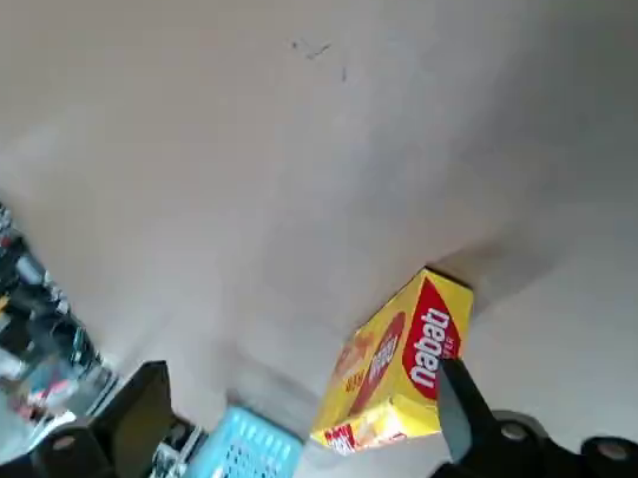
**Camera frame question: should the TCP go up or down to point at the box seen at (380, 400)?**
down

**Lateral shift needed to align the end effector with the box seen at (380, 400)? [cm] Round it.**
4 right

**How far ahead, along the approach direction, is the box seen at (380, 400) from the gripper fingers? [cm] Round it.**
10

